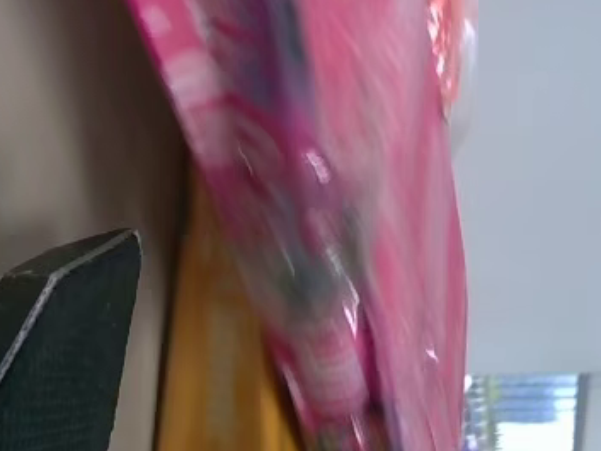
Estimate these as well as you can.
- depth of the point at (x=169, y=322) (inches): 5.7
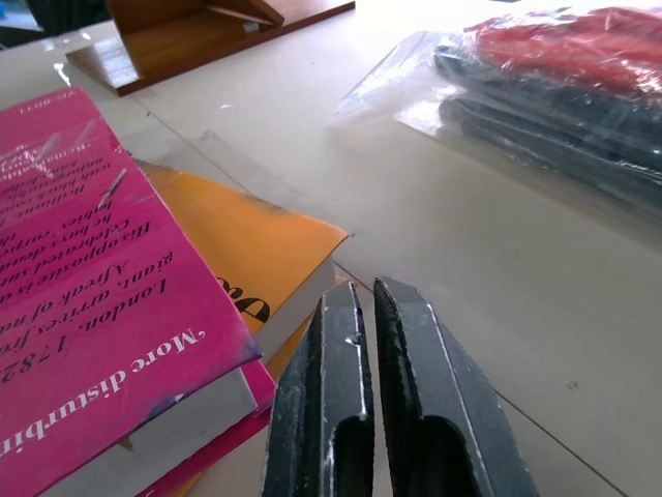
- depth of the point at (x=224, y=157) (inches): 11.1
